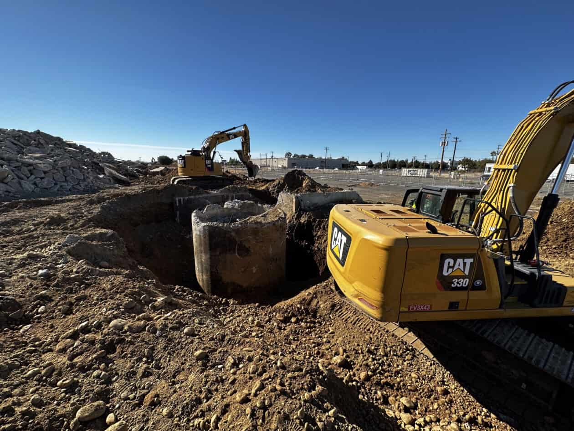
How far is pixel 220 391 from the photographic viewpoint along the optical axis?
2055 millimetres

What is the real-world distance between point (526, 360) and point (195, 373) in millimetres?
3450

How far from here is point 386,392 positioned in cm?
299

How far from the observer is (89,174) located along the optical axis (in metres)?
15.2

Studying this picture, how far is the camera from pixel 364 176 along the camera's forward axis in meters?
38.5

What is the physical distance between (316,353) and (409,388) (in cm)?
112

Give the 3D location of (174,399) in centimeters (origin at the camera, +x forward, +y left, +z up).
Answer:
(196, 84, -137)

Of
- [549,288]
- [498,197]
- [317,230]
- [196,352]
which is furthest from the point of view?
[317,230]

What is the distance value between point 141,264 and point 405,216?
609 centimetres

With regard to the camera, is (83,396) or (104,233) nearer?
(83,396)

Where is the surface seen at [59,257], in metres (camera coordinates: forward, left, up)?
(4.12, 3.56, -0.66)

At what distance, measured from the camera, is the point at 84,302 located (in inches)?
122

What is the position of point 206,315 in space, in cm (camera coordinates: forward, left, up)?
(337, 103, -128)

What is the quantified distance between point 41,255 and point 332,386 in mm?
4756

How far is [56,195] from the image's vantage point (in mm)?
11766

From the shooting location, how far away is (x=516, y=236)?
3389 mm

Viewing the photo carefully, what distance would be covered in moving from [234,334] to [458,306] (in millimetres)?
2496

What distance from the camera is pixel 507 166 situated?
378 centimetres

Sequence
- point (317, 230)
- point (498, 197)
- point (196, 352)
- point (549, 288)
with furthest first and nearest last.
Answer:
point (317, 230)
point (498, 197)
point (549, 288)
point (196, 352)

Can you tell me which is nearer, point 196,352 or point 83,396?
point 83,396

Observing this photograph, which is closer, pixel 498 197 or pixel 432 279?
pixel 432 279

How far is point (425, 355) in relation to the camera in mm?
3484

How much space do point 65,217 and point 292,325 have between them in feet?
21.8
